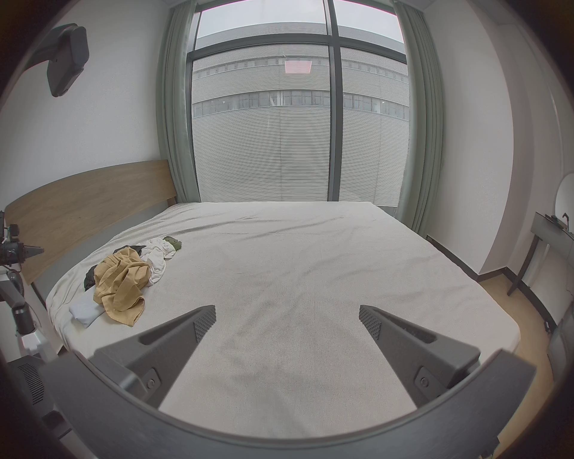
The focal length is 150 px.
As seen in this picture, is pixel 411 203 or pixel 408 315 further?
pixel 411 203

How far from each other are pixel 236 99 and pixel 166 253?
4.878 feet

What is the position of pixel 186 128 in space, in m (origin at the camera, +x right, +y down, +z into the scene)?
(-0.935, -0.954, 1.127)

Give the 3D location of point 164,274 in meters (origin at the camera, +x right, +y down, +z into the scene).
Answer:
(-0.463, 0.167, 0.481)

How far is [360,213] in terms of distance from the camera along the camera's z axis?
1063mm

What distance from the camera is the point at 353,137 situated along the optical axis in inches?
48.04

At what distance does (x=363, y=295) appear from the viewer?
394 mm

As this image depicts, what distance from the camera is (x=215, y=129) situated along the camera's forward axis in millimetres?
1287

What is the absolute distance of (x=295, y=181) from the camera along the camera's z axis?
1492mm

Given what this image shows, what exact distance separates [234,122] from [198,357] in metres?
1.690

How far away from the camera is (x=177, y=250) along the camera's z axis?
2.080ft

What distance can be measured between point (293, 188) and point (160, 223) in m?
1.202

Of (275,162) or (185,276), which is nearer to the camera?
(185,276)

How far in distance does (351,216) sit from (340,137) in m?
0.747

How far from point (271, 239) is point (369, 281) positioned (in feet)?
1.483

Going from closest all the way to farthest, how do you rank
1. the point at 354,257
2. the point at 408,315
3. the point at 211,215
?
the point at 408,315, the point at 354,257, the point at 211,215

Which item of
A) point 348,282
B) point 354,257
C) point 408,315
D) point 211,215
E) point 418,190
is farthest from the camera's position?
point 418,190

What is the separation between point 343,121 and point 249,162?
96.7 cm

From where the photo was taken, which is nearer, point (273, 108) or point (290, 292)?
point (290, 292)

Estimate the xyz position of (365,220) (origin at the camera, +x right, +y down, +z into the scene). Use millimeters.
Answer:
(505, -60, 926)

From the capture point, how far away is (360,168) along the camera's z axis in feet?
4.345

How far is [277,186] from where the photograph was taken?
4.951 feet

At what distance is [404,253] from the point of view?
1.874ft
